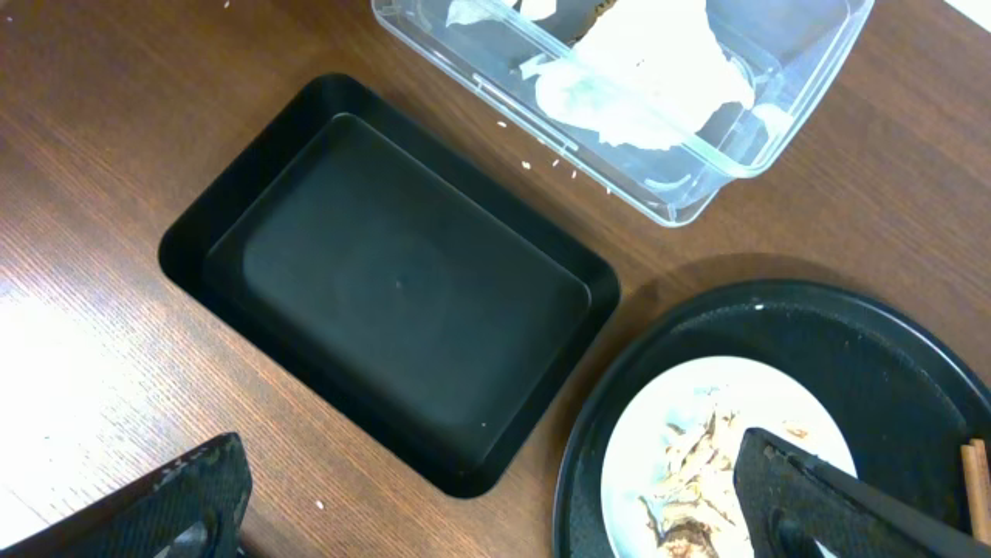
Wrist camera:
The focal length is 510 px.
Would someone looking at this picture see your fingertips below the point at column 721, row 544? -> No.
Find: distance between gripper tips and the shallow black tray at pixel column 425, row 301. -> Measured from the fingertips, the shallow black tray at pixel column 425, row 301 is 0.284 m away.
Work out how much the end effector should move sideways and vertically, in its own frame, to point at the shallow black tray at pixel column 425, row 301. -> The in-plane displacement from the gripper axis to the shallow black tray at pixel column 425, row 301 amounts to 0.053 m left and 0.107 m down.
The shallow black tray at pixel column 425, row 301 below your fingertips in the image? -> No.
